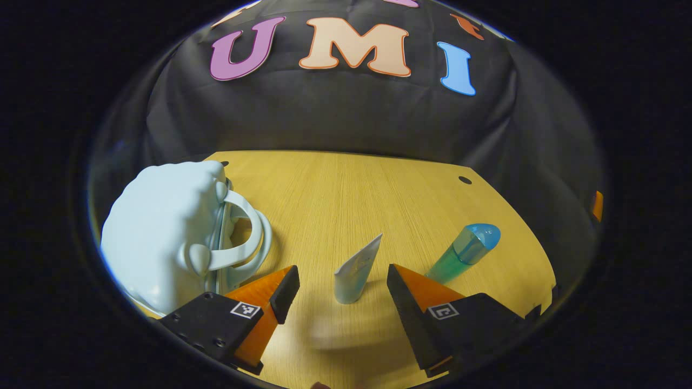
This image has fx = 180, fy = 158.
depth at the wooden table at x=346, y=194 = 0.374 m.
the blue-green bottle at x=465, y=250 distance from viewpoint = 0.129 m.
distance to pixel x=203, y=228 minus distance to pixel x=267, y=291 = 0.051 m.
the blue-green bottle at x=465, y=250 to the wooden table at x=346, y=194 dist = 0.277 m.
sensor-to-pixel x=297, y=324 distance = 0.147 m.
pixel x=313, y=165 distance to camera = 0.481 m.
pixel x=403, y=235 distance from lens = 0.285 m.
estimated depth of pixel x=320, y=316 = 0.161 m.
